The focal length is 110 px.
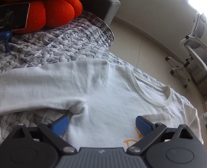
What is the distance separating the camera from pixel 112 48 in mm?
1144

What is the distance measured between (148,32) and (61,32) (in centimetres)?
183.5

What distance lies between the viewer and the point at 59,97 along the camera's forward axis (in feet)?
0.535

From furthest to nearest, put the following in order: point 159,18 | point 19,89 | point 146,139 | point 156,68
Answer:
point 159,18, point 156,68, point 19,89, point 146,139

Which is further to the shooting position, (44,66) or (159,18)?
(159,18)

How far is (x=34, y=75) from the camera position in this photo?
17.4cm

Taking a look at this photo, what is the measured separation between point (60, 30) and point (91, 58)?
18.1cm

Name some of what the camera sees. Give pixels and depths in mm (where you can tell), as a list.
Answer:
- white office chair (196,45)
- grey quilted blanket (55,45): 261 mm
- white long-sleeve shirt (115,99): 214 mm

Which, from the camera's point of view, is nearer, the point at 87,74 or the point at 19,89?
the point at 19,89

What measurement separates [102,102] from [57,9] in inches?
12.12

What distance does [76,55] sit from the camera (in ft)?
0.826

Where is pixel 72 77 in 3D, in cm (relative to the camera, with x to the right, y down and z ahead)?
(-5.7, -1.3, 20.1)

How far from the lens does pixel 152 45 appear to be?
1.693 m

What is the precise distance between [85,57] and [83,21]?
0.257m

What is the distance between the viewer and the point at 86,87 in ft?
0.657

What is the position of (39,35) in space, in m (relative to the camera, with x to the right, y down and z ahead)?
(-0.185, -0.144, 0.266)

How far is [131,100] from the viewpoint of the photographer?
0.227 meters

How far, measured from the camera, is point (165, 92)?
0.299 metres
